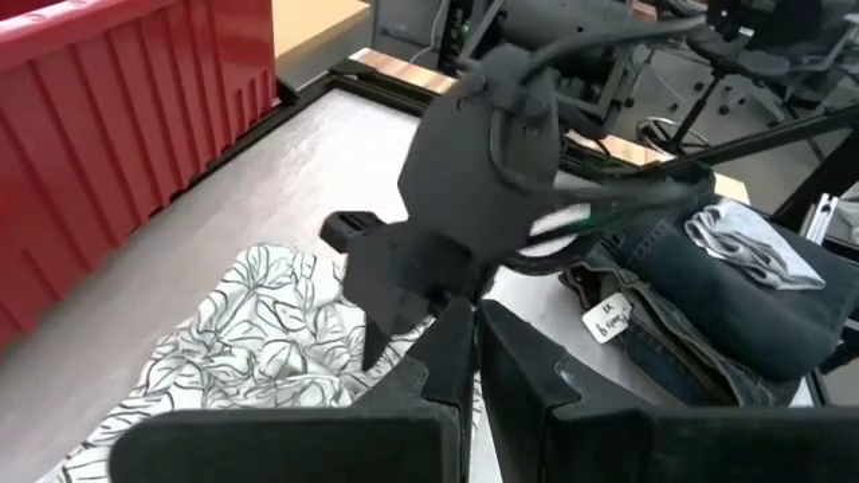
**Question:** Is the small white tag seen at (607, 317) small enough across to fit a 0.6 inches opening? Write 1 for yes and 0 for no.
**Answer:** 0

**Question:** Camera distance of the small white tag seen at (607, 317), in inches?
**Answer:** 17.7

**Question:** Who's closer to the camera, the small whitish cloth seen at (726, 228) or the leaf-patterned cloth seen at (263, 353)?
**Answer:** leaf-patterned cloth

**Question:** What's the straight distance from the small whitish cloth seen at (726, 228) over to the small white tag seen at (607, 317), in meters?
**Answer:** 0.207

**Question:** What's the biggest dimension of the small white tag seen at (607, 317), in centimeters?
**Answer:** 5.0

